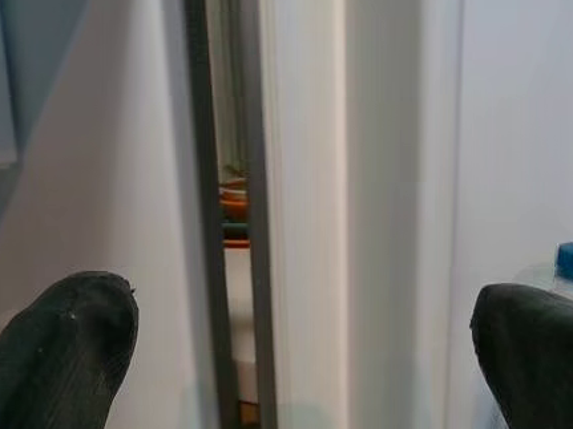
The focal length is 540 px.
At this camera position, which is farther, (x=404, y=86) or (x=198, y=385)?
(x=198, y=385)

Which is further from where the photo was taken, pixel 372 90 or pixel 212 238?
pixel 212 238

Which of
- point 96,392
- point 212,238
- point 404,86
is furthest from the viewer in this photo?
point 212,238

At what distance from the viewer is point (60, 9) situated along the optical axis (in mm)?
252

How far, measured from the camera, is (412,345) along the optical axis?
0.710 feet

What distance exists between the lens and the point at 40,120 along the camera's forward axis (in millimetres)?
272

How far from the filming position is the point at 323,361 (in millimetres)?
233

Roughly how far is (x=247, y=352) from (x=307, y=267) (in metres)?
0.069

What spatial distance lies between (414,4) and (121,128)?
5.45 inches

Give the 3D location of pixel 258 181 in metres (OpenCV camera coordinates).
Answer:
(-0.012, -0.014, 0.234)

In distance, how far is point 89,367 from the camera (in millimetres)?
77

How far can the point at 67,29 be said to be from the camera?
0.253 metres

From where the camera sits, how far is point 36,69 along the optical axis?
0.266 metres

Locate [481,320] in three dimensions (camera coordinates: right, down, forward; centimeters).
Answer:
(3.6, 2.0, 9.9)

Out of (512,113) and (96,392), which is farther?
(512,113)

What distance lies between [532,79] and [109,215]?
200 millimetres

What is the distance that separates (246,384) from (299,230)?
3.90 inches

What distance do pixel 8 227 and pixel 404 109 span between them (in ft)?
0.749

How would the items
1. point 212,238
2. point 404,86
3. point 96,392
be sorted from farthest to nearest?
point 212,238 > point 404,86 > point 96,392

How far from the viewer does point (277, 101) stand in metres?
0.219

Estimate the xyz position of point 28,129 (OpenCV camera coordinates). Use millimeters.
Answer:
(-133, -44, 277)

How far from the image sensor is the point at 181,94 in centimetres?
24.0

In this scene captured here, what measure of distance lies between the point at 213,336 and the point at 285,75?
0.131 metres
